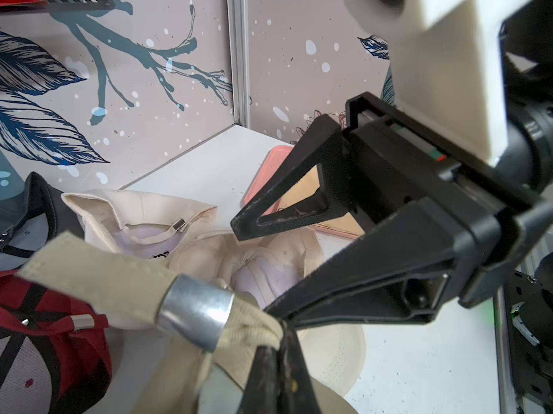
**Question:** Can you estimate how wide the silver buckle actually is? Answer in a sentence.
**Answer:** A grasp on the silver buckle requires a jaw opening of about 21 mm.

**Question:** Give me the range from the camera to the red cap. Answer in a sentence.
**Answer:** The range from the camera to the red cap is 297 mm.

